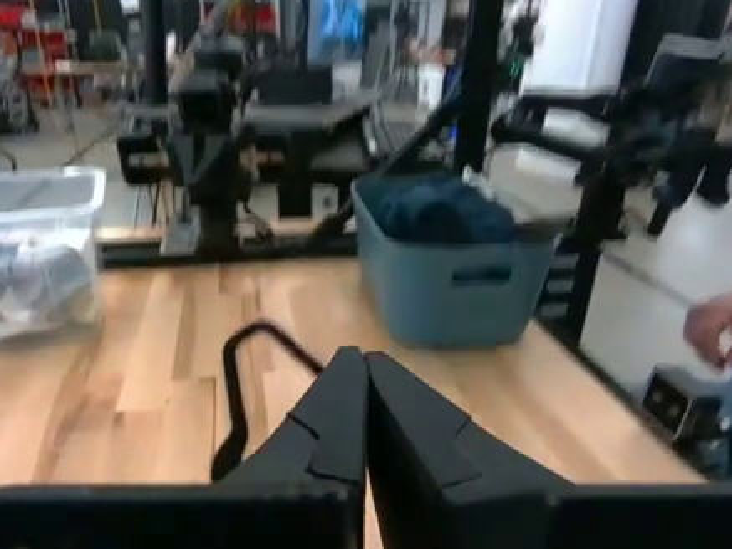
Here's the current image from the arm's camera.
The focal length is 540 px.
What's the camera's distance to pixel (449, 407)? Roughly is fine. 8 centimetres
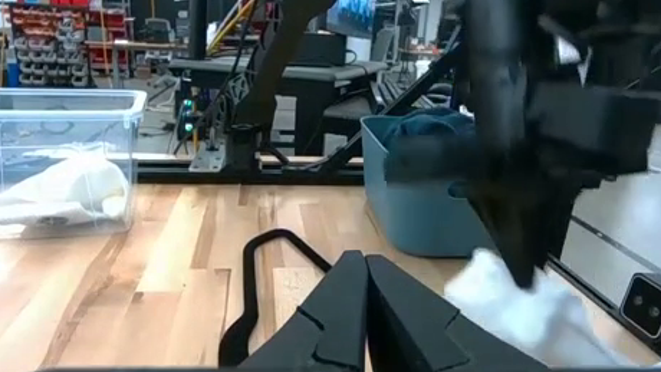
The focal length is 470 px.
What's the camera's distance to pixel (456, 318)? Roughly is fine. 7 centimetres
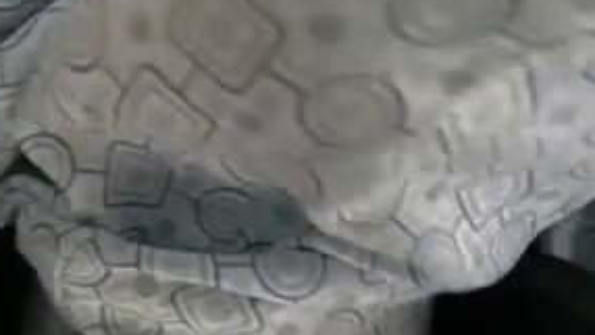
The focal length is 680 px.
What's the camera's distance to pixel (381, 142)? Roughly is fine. 7 centimetres
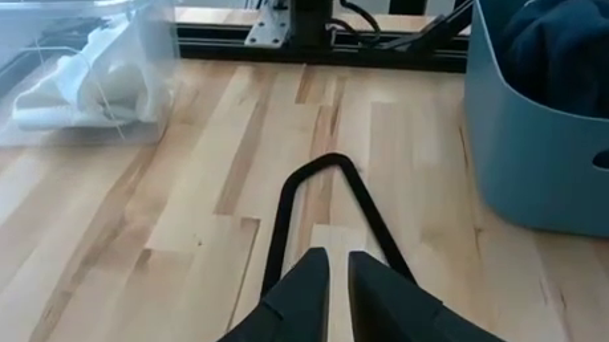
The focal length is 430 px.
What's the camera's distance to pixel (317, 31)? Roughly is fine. 56 centimetres
